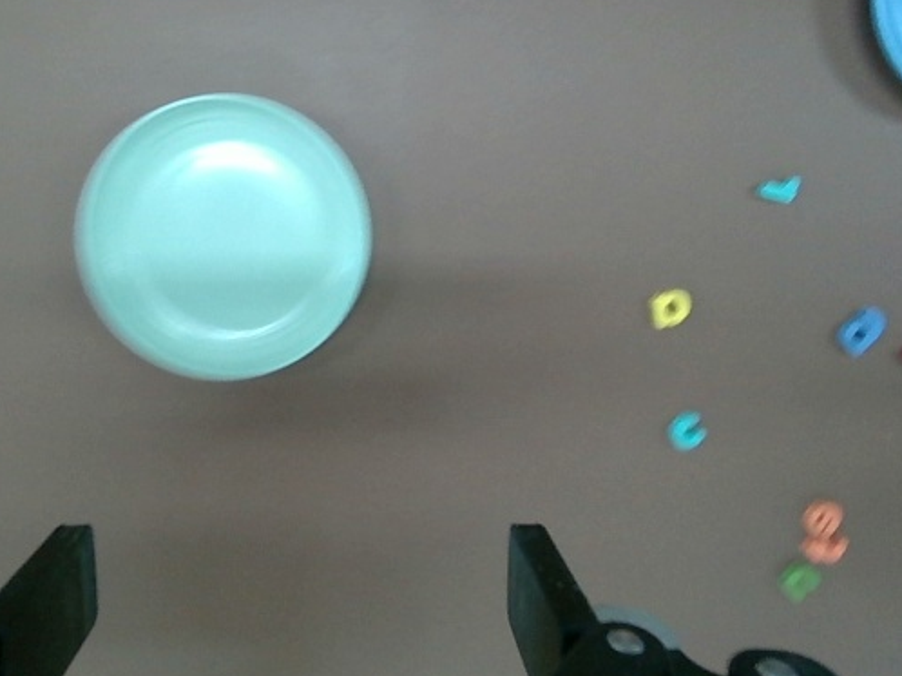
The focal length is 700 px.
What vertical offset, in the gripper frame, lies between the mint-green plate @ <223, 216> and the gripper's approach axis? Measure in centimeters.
It's 7.3 centimeters up.

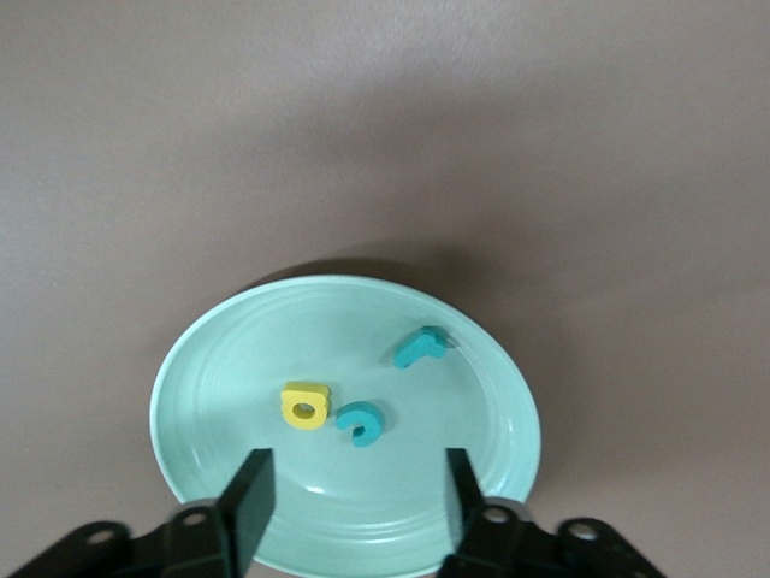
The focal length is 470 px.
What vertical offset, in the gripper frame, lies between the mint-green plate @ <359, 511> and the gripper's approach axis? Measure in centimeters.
It's 7.7 centimeters down.

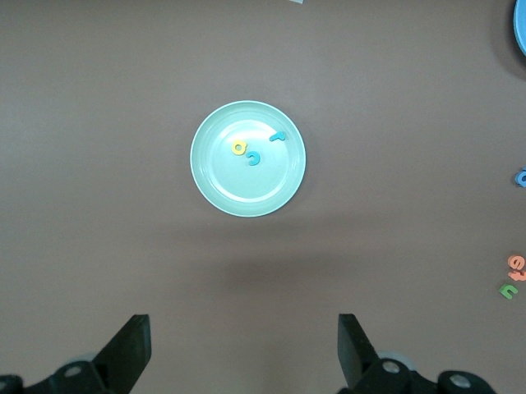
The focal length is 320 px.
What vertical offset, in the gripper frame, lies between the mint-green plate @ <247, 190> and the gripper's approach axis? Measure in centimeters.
It's 4.4 centimeters up.

